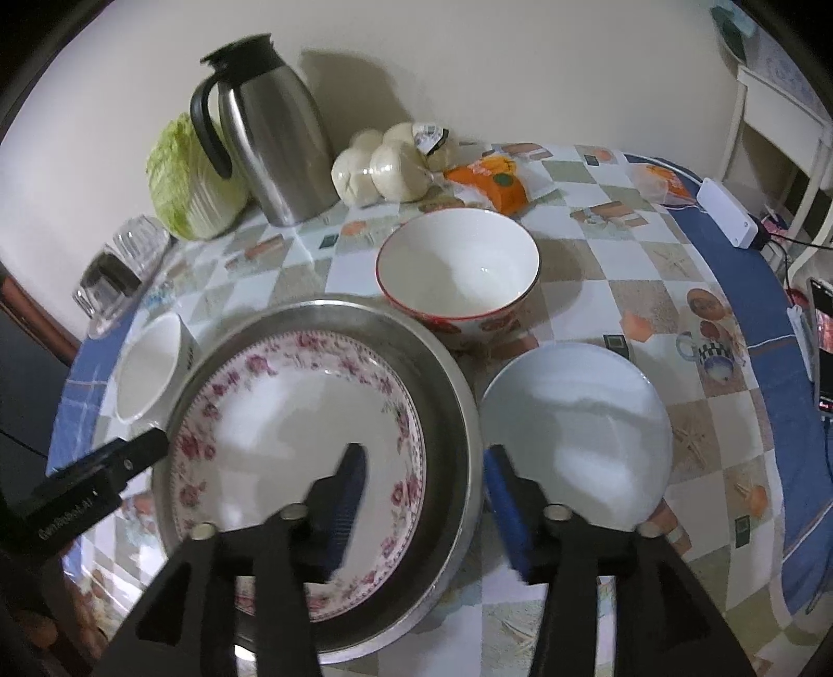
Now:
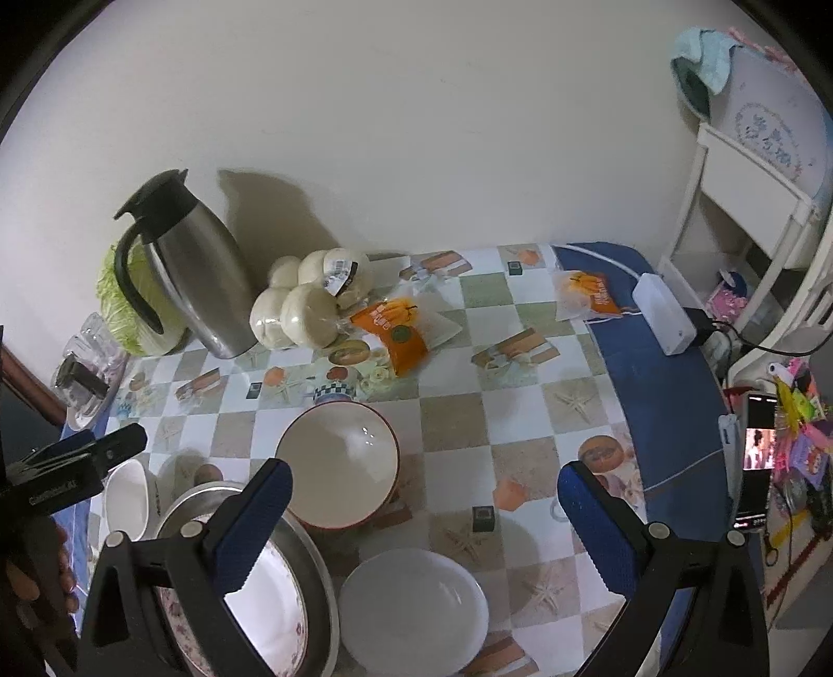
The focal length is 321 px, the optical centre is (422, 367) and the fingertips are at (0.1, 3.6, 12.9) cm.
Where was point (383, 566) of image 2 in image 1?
[542, 361]
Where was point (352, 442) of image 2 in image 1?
[473, 256]
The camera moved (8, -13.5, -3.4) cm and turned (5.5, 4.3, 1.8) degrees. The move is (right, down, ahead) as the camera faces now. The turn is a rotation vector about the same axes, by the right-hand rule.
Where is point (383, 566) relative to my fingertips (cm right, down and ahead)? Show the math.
In image 1: (542, 361)
Lens distortion: too large to triangulate
Depth by eye: about 21.4 cm
Right of the camera: about -3.0 cm
Down from the camera: about 15.6 cm
From the fingertips = (right, down, depth) - fingertips = (-3.0, 15.6, 21.4) - (0.1, 3.6, 12.9) = (-3.1, 12.0, 8.5) cm
If I closed now, would that point be between the fingertips? no
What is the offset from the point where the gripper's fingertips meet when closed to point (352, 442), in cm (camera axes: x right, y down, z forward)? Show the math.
In image 1: (473, 256)
Lens distortion: small
With the camera's turn undone = (473, 256) rotated by (-5.5, -4.3, -1.8) degrees = (445, 289)
Disparity in y = 289 - 442 = -153 px
Pixels from centre = 289 - 367 = -78 px
Depth = (focal length * move down - pixels from centre * move ahead) / disparity = (321 * (-13.5) - (-78) * (-3.4)) / (-153) = (-4333.5 - 265.2) / (-153) = -4598.7 / (-153) = 30.1 cm
Right of the camera: about -6.8 cm
Down from the camera: about 7.4 cm
From the fingertips = (right, down, depth) - fingertips = (-6.8, 7.4, 30.1) - (0.1, 3.6, 12.9) = (-6.9, 3.8, 17.2) cm
If I closed now, would that point be between the fingertips? no
